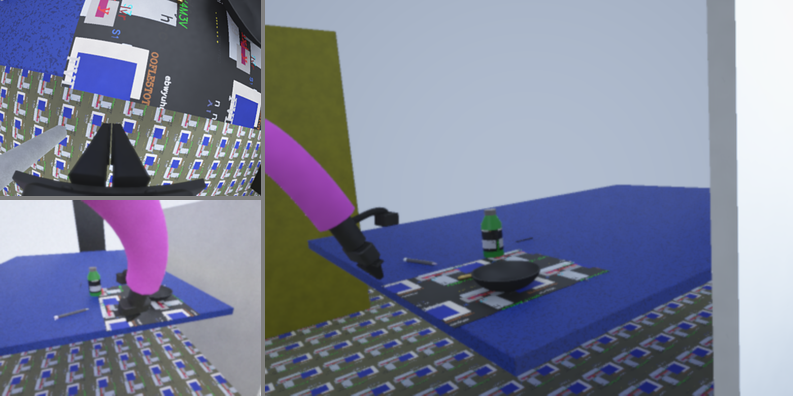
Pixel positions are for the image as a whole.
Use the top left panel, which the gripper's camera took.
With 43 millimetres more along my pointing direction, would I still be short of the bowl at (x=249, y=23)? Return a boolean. True
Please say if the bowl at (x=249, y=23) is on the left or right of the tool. right
